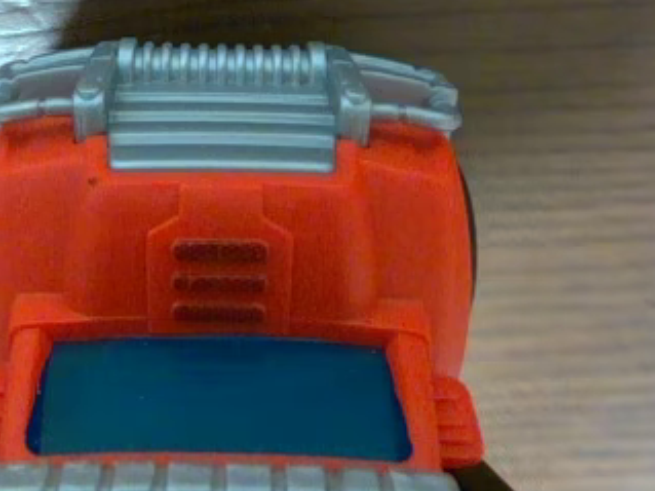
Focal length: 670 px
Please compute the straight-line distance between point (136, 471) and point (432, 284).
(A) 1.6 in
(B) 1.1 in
A
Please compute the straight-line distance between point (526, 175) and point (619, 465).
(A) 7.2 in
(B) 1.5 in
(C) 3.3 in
C
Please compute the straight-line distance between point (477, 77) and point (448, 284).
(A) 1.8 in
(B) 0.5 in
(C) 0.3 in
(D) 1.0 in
A
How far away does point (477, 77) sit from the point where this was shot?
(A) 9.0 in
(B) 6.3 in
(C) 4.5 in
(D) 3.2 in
C
